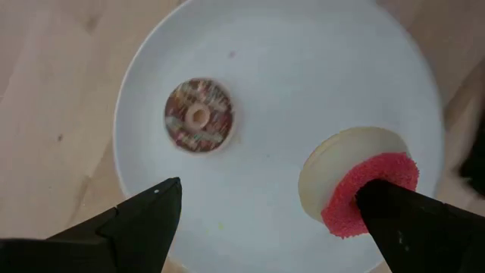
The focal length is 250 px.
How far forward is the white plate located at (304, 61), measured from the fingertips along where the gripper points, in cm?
6.8 cm.
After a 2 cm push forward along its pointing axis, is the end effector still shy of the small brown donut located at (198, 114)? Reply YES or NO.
YES
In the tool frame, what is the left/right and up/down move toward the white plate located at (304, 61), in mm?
The in-plane displacement from the gripper axis to the white plate located at (304, 61) amounts to 28 mm to the right and 48 mm up.
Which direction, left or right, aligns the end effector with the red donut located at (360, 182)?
Should be right.
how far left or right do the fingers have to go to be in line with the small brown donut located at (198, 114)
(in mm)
39 mm to the left, more or less.
